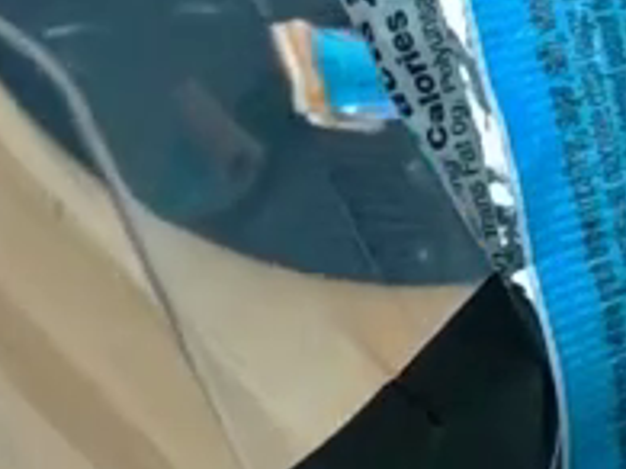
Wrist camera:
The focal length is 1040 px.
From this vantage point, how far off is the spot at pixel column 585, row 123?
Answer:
7.7 cm.
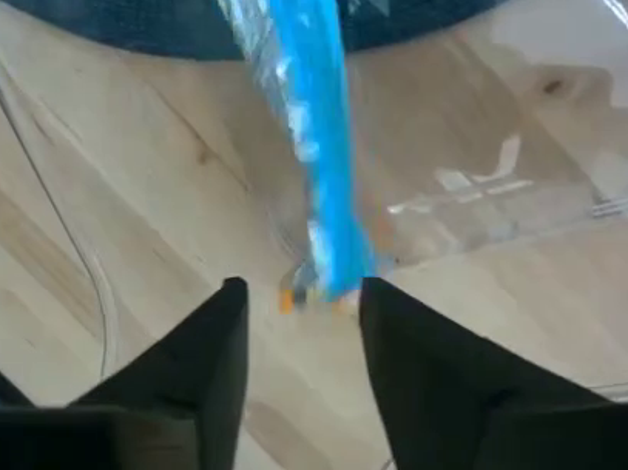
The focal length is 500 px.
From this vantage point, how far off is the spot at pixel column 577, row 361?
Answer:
18.6 cm.
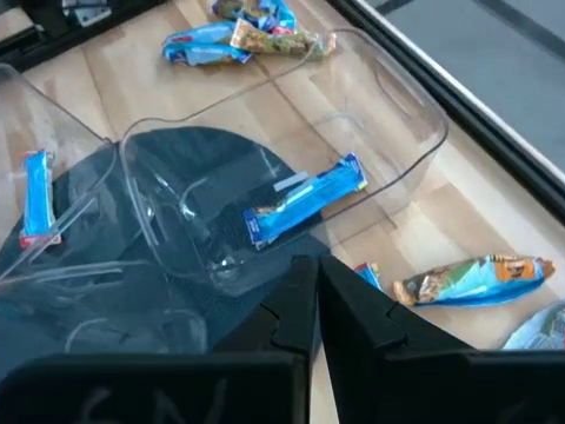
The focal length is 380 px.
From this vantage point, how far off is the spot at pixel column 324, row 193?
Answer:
37.5 cm.
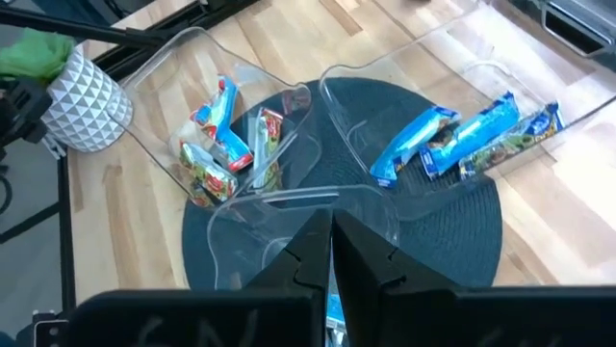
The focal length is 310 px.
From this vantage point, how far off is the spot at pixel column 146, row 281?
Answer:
39.7 cm.
